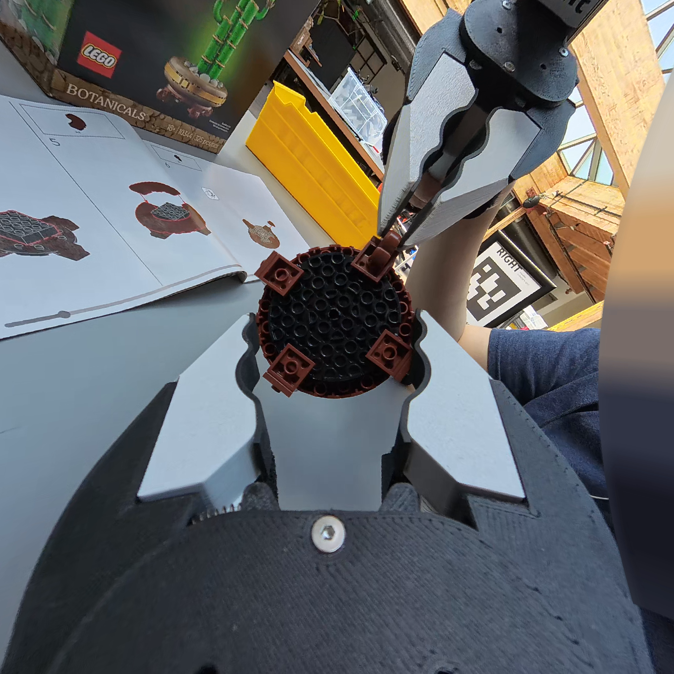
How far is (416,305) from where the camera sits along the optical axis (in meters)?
0.363

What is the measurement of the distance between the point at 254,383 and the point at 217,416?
2.9cm

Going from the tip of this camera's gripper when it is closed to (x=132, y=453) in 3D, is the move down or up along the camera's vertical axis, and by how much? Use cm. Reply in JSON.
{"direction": "down", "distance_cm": 4.2}

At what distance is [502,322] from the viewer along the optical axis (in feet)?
2.905

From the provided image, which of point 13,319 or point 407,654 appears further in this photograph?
point 13,319

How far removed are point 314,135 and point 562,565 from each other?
0.556m

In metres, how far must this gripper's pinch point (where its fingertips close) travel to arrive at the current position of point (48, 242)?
0.174

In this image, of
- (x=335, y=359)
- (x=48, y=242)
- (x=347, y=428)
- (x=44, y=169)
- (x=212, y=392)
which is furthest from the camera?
(x=347, y=428)

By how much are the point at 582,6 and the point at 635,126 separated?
5184 mm

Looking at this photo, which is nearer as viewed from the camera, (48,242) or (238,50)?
(48,242)

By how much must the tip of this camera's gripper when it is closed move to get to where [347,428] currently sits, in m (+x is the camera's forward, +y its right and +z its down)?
(0.126, 0.011, 0.104)

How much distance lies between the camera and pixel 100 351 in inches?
6.15

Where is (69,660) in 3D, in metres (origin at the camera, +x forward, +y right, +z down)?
(0.038, -0.036, 0.043)

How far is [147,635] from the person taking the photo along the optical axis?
0.040 meters

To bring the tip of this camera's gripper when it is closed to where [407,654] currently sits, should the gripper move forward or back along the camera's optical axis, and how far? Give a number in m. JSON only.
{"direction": "back", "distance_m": 0.115}

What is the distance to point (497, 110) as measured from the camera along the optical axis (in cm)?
14.6

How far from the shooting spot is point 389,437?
32.5 centimetres

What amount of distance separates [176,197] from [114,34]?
0.119m

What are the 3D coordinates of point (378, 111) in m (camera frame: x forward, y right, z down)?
(1.705, 0.249, -1.358)

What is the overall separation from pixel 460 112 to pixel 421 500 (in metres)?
0.175

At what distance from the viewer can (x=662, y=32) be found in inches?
159.20

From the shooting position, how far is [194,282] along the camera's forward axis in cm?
21.6

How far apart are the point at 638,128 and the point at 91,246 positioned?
214.01 inches

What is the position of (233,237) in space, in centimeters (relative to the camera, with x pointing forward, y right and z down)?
(31.0, -11.4, -10.9)

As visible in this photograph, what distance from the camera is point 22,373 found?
0.422 feet

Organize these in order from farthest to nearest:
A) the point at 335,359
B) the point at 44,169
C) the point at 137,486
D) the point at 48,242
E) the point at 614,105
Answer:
the point at 614,105, the point at 44,169, the point at 48,242, the point at 335,359, the point at 137,486

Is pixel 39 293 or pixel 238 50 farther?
pixel 238 50
